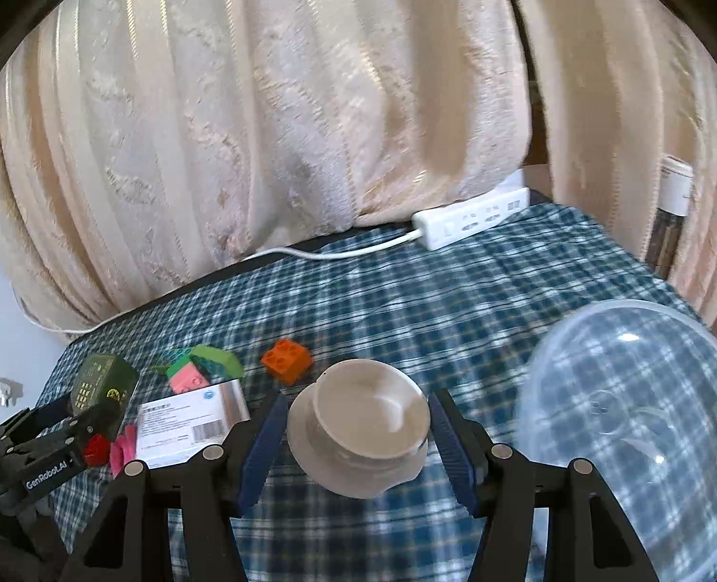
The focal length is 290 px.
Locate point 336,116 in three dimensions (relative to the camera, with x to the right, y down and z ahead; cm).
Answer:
(-2.6, -20.8, 30.4)

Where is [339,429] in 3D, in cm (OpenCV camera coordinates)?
(-0.7, 5.1, 10.0)

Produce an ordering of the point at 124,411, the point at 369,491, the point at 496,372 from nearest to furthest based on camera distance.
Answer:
1. the point at 369,491
2. the point at 496,372
3. the point at 124,411

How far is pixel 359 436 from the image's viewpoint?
0.10m

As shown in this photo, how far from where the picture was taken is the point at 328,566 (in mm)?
110

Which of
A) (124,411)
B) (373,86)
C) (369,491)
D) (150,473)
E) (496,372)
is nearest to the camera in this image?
(150,473)

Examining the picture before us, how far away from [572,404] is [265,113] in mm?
392

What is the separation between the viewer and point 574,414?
14.4 centimetres

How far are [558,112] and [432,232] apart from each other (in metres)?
0.32

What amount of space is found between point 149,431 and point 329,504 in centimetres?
15.0

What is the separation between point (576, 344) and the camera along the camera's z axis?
17.8cm

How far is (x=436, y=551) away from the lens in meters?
0.11

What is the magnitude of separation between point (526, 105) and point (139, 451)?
0.53 meters

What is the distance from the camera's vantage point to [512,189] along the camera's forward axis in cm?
35.4

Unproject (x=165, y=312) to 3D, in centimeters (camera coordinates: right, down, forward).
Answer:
(-32.9, 2.9, 42.3)

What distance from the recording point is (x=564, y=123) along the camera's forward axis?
1.101 feet

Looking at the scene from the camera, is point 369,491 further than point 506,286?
No

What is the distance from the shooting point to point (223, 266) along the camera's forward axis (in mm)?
472

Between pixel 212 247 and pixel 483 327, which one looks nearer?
pixel 483 327

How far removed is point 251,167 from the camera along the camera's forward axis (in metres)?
0.35

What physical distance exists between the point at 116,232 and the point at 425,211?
490 mm

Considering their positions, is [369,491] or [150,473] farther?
[369,491]

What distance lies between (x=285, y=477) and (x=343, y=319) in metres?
0.16
